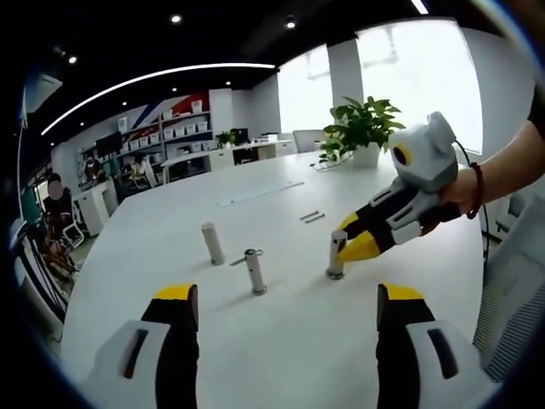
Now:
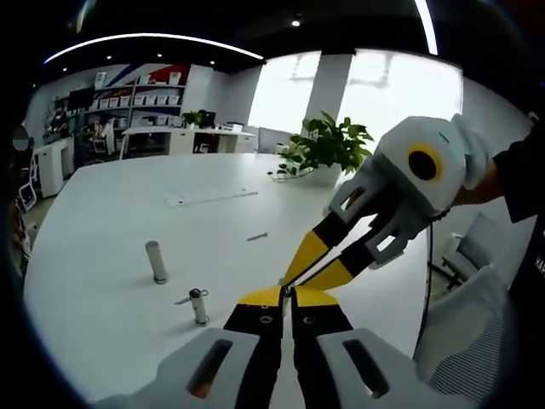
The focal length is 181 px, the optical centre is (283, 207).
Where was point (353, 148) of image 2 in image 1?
[384, 124]
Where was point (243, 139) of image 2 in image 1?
[281, 146]
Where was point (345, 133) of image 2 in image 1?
[372, 112]
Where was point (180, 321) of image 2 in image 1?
[237, 293]
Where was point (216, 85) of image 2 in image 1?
[240, 103]
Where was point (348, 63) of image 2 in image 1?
[355, 48]
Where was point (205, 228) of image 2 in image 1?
[259, 216]
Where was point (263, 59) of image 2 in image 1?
[275, 67]
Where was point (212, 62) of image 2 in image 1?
[228, 83]
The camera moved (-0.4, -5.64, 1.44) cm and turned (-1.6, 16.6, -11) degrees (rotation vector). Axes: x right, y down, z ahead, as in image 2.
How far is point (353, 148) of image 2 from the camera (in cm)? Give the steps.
In image 1: (384, 124)
Lens distortion: too large to triangulate
Depth by eye ~ 74.6 cm
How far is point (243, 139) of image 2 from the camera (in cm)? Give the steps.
In image 1: (281, 146)
Lens distortion: small
Corrected for the turn = (281, 146) rotated by (1.6, -16.6, 11) degrees = (240, 134)
Disparity in y = 134 - 139 = -5 px, too small to triangulate
Depth by eye ~ 313.4 cm
